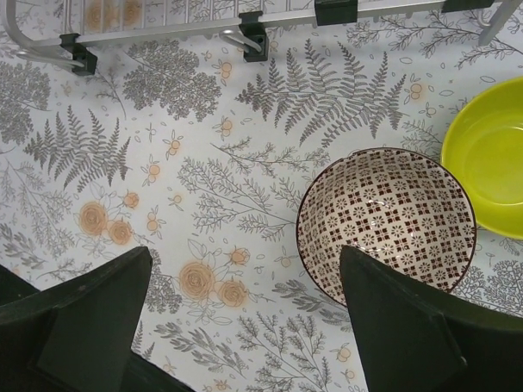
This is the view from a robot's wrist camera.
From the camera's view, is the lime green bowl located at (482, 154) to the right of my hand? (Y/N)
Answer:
Y
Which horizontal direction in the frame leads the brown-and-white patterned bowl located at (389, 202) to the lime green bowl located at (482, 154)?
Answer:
right
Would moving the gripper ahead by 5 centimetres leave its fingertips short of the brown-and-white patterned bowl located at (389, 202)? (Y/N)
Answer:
Y
